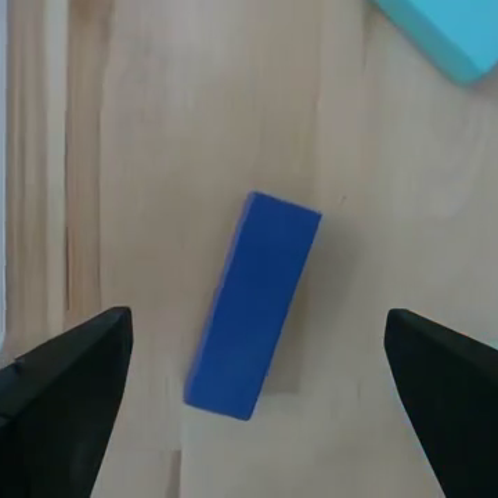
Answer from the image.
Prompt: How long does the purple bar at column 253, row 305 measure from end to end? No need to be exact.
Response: 3in

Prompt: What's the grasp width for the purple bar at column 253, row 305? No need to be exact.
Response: 1in

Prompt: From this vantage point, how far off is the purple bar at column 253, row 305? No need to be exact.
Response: 6in

